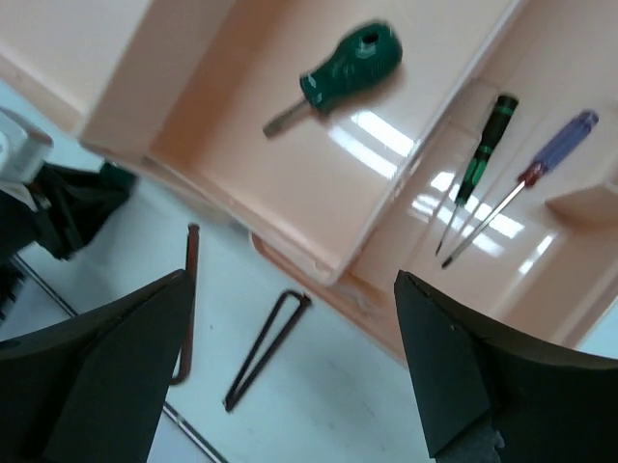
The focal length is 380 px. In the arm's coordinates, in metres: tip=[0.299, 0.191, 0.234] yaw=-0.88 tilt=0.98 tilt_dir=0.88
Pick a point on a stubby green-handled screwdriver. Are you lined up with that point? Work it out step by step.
Stubby green-handled screwdriver: at (368, 55)
Spot straight below the gripper: (324, 275)
Gap right in the picture ≈ 0.023 m
Gap up in the picture ≈ 0.124 m
Picture right, in the arm's axes = (cos(yaw), sin(yaw)) = (cos(-0.88), sin(-0.88)) = (0.637, -0.771)
Picture up, in the arm's axes = (-sin(yaw), cos(yaw)) = (0.771, 0.637)
Move = gap right × picture right + gap up × picture up = 0.023 × (0.637, -0.771) + 0.124 × (0.771, 0.637) = (0.110, 0.061) m
New position = tip + move = (0.299, 0.191) + (0.110, 0.061) = (0.409, 0.252) m
Length of the move = √(0.110² + 0.061²) = 0.126 m
Lined up (within 0.02 m)? 0.126 ≥ 0.02, so no
